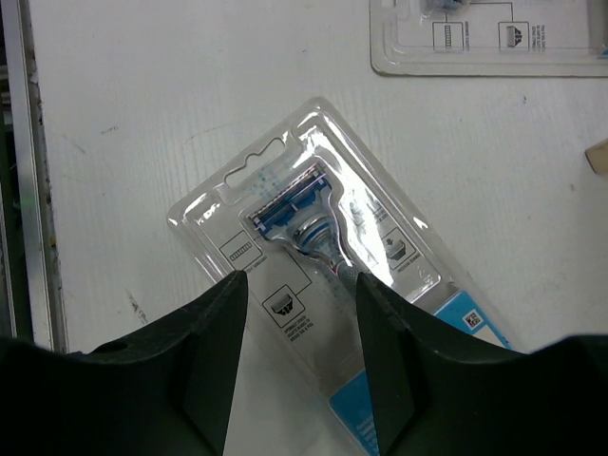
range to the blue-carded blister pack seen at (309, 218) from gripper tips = 4 centimetres
